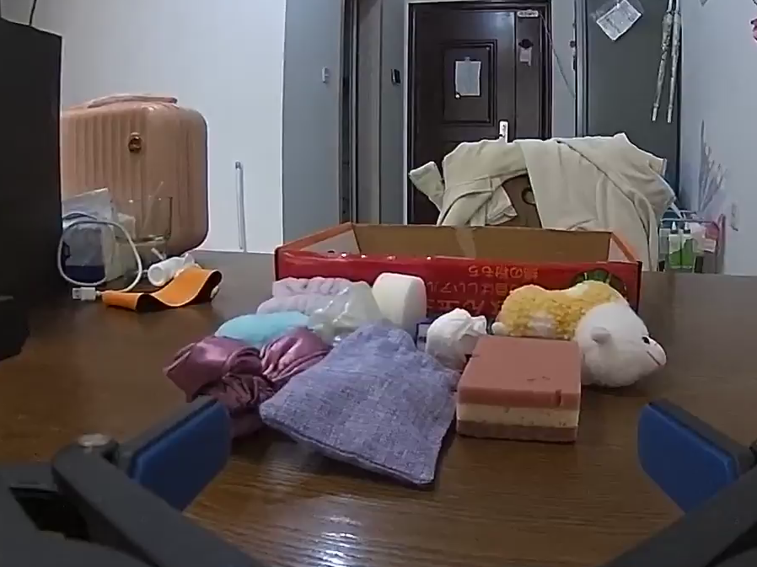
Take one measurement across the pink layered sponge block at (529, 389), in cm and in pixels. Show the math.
Physical span ≈ 6.8 cm
Edge pixels: (459, 384), (581, 393)
Span in pixels = √((581 − 459)² + (393 − 384)²) = 122 px
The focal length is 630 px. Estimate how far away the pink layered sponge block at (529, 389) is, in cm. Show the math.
Depth = focal length × physical span / span in pixels = 630 × 6.8 / 122 = 35.1 cm
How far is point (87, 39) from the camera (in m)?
3.22
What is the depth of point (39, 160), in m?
0.64
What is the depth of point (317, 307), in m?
0.46
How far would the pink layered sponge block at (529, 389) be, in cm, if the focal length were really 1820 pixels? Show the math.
Depth = focal length × physical span / span in pixels = 1820 × 6.8 / 122 = 101.4 cm
